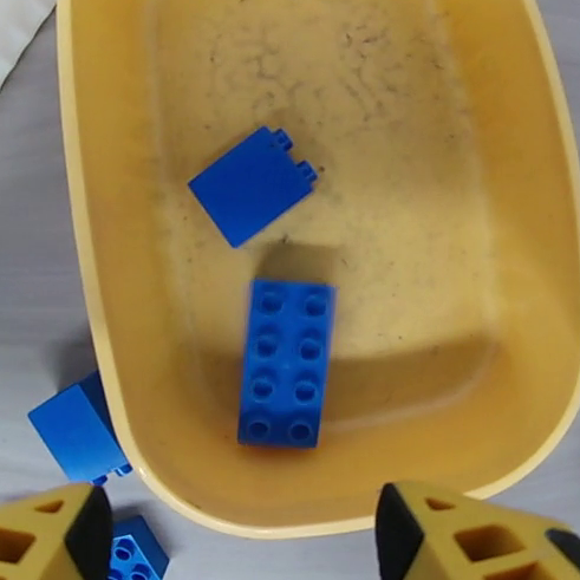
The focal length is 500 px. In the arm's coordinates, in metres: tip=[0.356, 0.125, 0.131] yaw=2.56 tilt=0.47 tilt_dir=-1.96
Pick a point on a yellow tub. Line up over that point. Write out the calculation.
Yellow tub: at (77, 135)
Going straight down, the gripper lands at: (283, 390)
Error right in the image ≈ -0.059 m
Error up in the image ≈ 0.087 m
Image right, in the arm's axes = (cos(yaw), sin(yaw)) = (cos(2.56), sin(2.56)) = (-0.836, 0.549)
Image up, in the arm's axes = (-sin(yaw), cos(yaw)) = (-0.549, -0.836)
Move = error right × image right + error up × image up = -0.059 × (-0.836, 0.549) + 0.087 × (-0.549, -0.836) = (0.002, -0.105) m
Goal = tip + move = (0.356, 0.125) + (0.002, -0.105) = (0.358, 0.020) m
Distance to move = √(0.002² + (-0.105)²) = 0.105 m
Already lined up (within 0.02 m)? 0.105 ≥ 0.02, so no
